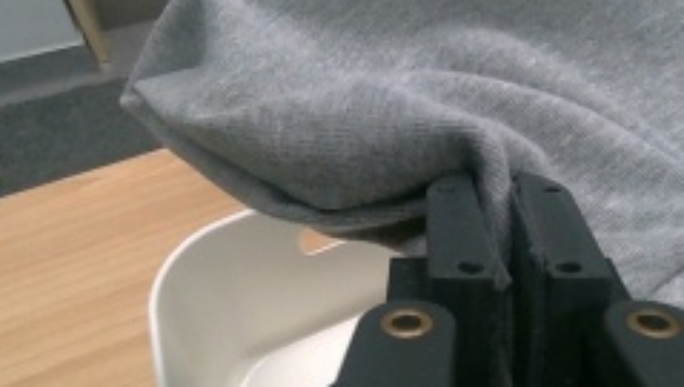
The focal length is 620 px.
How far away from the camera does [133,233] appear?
39.1 centimetres

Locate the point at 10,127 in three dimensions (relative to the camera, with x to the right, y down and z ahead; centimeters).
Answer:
(-67.9, -13.7, 138.8)

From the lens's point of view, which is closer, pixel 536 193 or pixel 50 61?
pixel 536 193

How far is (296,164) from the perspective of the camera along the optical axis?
0.371ft

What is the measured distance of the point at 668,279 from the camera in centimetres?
12.1

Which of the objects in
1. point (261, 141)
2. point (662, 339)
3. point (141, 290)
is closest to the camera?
point (662, 339)

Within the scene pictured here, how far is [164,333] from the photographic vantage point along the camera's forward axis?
242mm

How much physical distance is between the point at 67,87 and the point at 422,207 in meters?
1.494

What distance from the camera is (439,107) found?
4.38 inches

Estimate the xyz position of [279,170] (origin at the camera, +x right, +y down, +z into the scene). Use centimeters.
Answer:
(-1.1, -0.4, 11.8)

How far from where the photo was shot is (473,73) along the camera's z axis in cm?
13.6

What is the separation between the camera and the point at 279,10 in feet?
0.431

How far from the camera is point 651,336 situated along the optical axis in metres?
0.063

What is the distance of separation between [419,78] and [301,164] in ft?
0.109

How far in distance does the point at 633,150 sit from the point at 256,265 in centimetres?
19.2

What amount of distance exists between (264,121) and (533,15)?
0.240 ft

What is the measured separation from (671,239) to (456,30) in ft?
0.218

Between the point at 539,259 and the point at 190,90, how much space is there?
7.6 centimetres

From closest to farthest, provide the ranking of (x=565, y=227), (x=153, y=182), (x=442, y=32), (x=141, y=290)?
(x=565, y=227)
(x=442, y=32)
(x=141, y=290)
(x=153, y=182)

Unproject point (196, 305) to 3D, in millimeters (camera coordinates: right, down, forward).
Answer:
(-60, 47, 272)

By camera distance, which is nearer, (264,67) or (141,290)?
(264,67)

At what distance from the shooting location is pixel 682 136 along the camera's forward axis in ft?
0.476

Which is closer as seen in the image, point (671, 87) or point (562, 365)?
point (562, 365)
